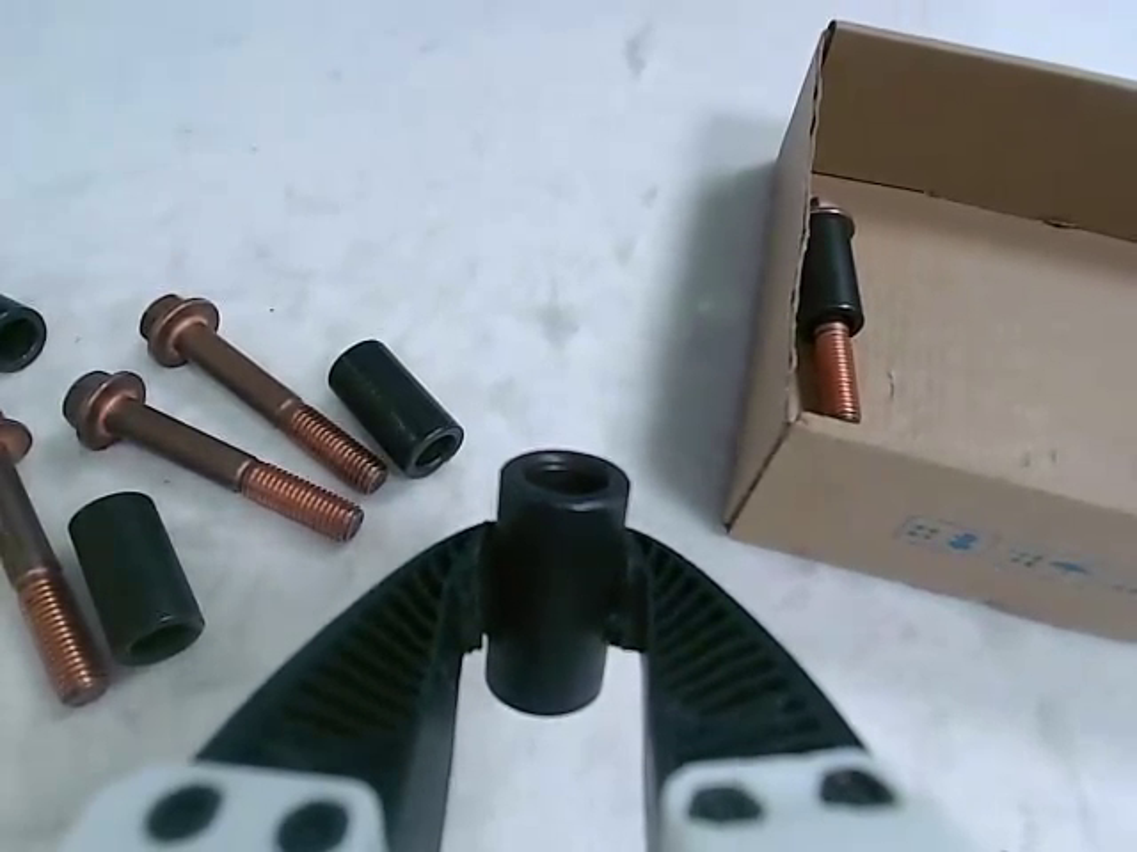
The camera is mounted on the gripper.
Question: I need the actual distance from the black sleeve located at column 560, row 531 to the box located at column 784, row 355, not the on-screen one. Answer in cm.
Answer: 7 centimeters.

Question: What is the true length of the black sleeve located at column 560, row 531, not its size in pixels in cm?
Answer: 4 centimeters.

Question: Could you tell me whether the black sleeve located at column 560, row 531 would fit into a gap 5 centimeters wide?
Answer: Yes.

